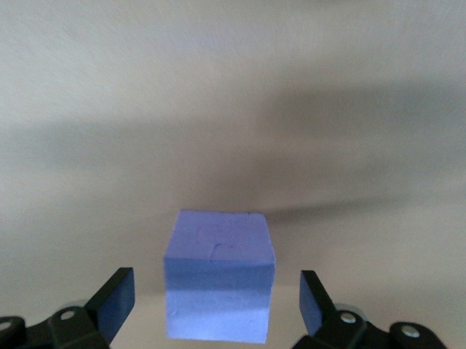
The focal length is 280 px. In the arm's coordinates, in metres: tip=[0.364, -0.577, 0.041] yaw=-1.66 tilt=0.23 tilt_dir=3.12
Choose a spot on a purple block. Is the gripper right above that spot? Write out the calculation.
Purple block: pixel (219, 258)
Where the gripper would land: (217, 284)
Error right in the image ≈ 0.003 m
Error up in the image ≈ 0.025 m
Image right, in the arm's axes = (cos(yaw), sin(yaw)) = (cos(-1.66), sin(-1.66)) = (-0.089, -0.996)
Image up, in the arm's axes = (-sin(yaw), cos(yaw)) = (0.996, -0.089)
Move = error right · image right + error up · image up = 0.003 · (-0.089, -0.996) + 0.025 · (0.996, -0.089) = (0.025, -0.005) m
Target = tip + move = (0.364, -0.577) + (0.025, -0.005) = (0.389, -0.582) m
Distance to move = √(0.025² + (-0.005)²) = 0.025 m
Lined up (within 0.02 m)? 0.025 ≥ 0.02, so no
